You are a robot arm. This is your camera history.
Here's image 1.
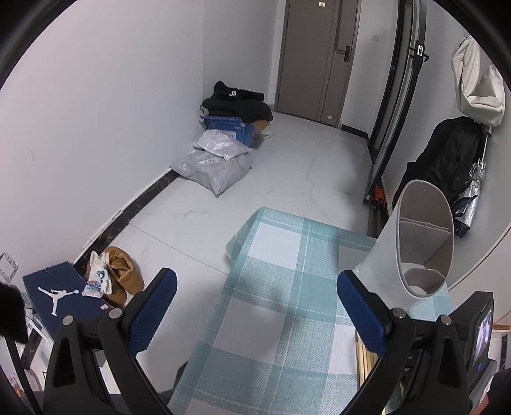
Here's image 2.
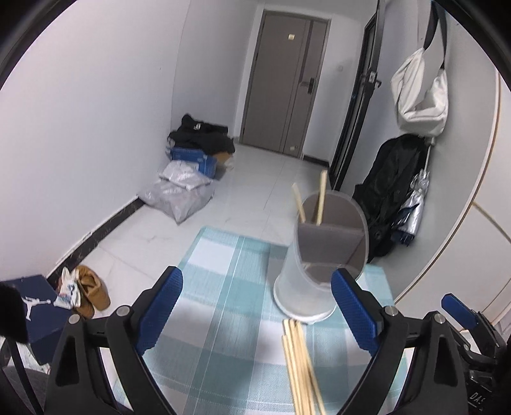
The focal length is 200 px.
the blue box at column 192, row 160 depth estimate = 126.0 centimeters
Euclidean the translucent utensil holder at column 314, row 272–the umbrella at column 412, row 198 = 41.9 centimeters
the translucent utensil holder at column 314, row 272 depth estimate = 23.6 centimeters
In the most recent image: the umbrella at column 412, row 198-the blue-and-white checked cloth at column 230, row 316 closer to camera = The blue-and-white checked cloth
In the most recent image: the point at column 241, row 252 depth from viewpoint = 38.9 centimeters
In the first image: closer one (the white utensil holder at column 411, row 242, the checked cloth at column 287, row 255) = The white utensil holder
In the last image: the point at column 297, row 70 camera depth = 185.9 centimeters
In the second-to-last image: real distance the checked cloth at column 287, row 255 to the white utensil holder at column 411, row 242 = 18.6 centimeters
